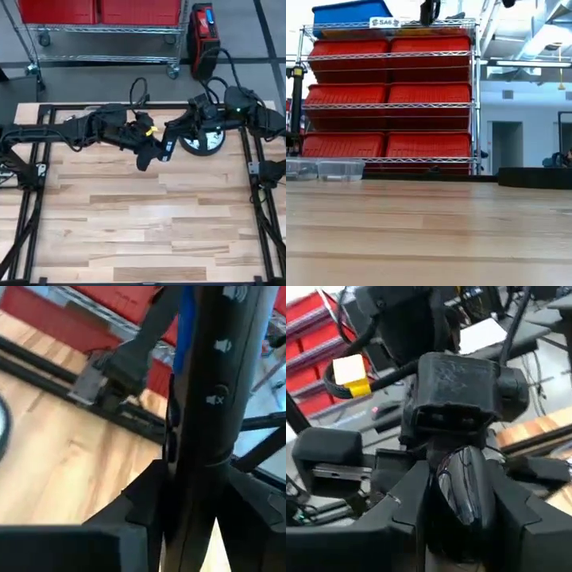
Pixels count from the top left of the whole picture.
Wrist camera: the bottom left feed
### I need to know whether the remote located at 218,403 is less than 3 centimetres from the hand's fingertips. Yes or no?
No.

